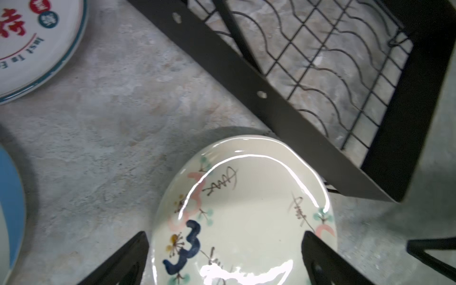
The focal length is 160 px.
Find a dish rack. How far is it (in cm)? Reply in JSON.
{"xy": [334, 68], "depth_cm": 22.9}
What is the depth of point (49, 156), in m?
0.150
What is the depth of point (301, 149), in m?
0.167
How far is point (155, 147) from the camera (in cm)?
17.2
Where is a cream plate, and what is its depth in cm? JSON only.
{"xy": [246, 196], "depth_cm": 18.7}
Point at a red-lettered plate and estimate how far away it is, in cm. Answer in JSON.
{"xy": [41, 26], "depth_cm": 15.8}
